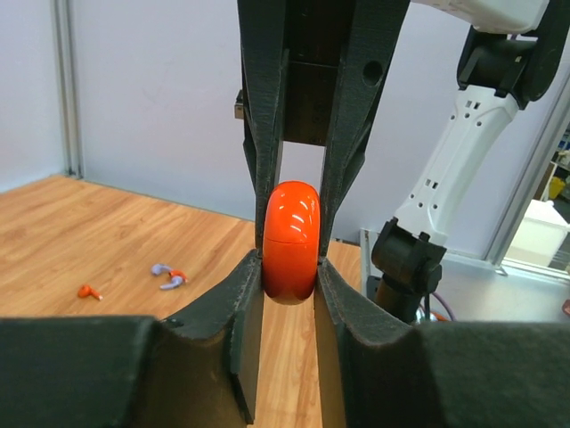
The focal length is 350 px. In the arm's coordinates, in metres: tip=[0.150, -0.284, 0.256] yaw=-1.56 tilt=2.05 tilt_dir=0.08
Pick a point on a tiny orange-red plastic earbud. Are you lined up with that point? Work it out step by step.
Tiny orange-red plastic earbud: pixel (291, 232)
Where the gripper would land if lowered vertically: (288, 260)
Error right in the picture ≈ -0.002 m
Error up in the picture ≈ -0.025 m, ignoring height (the point only appears above the landing spot because of the viewpoint)
Picture right, in the arm's axes = (cos(yaw), sin(yaw)) = (cos(-1.56), sin(-1.56)) = (0.011, -1.000)
Picture up, in the arm's axes = (-sin(yaw), cos(yaw)) = (1.000, 0.011)
Move = error right × picture right + error up × picture up = -0.002 × (0.011, -1.000) + (-0.025) × (1.000, 0.011) = (-0.025, 0.002) m
Goal = tip + move = (0.150, -0.284) + (-0.025, 0.002) = (0.125, -0.282) m
Length of the move = √((-0.025)² + 0.002²) = 0.025 m
Lined up (within 0.02 m)? 0.025 ≥ 0.02, so no
